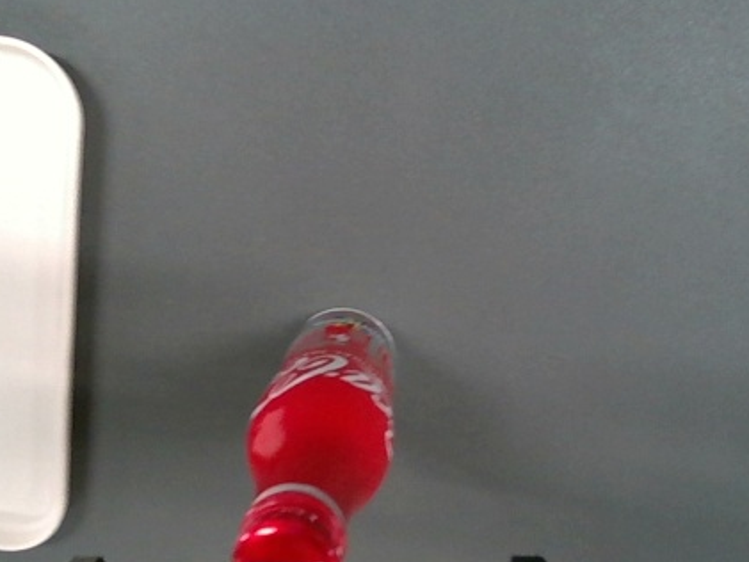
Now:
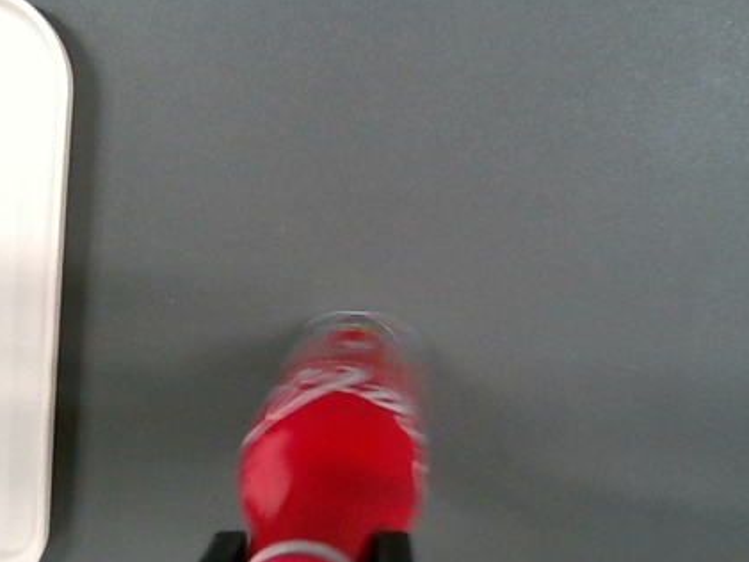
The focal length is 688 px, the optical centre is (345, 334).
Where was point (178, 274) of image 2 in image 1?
[175, 277]
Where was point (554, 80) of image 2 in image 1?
[491, 111]
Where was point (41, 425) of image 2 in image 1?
[60, 408]
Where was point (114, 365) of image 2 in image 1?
[121, 355]
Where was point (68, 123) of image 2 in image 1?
[80, 151]
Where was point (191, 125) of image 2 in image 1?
[184, 151]
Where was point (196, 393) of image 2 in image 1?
[192, 379]
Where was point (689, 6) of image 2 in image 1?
[604, 47]
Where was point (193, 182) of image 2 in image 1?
[186, 199]
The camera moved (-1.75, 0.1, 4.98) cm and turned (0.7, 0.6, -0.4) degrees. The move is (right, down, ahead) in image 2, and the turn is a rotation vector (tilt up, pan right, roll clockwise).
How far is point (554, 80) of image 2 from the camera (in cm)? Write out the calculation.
Match in image 1: (491, 111)
Lens distortion: small
Corrected for the turn = (491, 111) rotated by (-0.7, -0.6, 0.4) degrees = (484, 122)
Parallax in x = 484 - 554 = -70 px
Pixels from centre = 484 - 345 = 139 px
Depth = (focal length · move right - pixels from centre · move ahead) / parallax = (688 · (-1.75) - 139 · 4.98) / (-70) = (-1204 - 692.22) / (-70) = -1896.22 / (-70) = 27.1 cm
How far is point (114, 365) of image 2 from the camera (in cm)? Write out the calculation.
Match in image 1: (121, 355)
Lens distortion: small
Corrected for the turn = (121, 355) rotated by (-0.7, -0.6, 0.4) degrees = (113, 362)
Parallax in y = 362 - 365 = -3 px, too small to triangulate
Depth ≈ 30.6 cm
